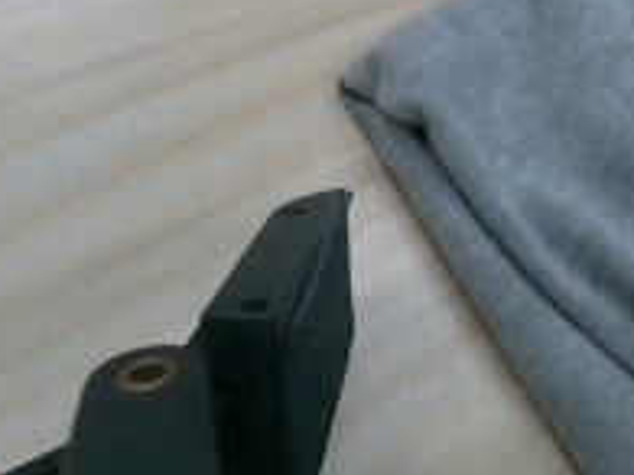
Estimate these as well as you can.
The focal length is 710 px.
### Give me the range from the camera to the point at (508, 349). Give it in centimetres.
12.8cm.

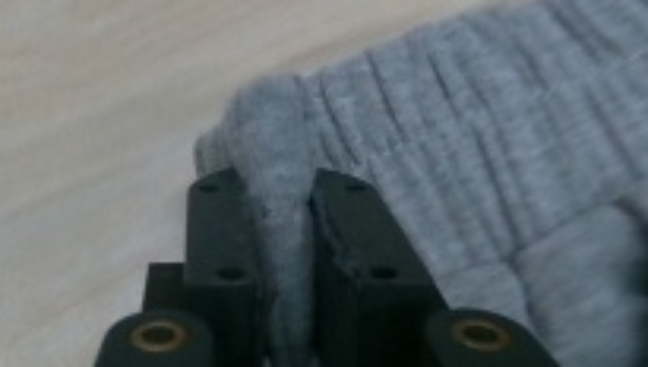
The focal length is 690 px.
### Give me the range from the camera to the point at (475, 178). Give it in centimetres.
12.4cm.

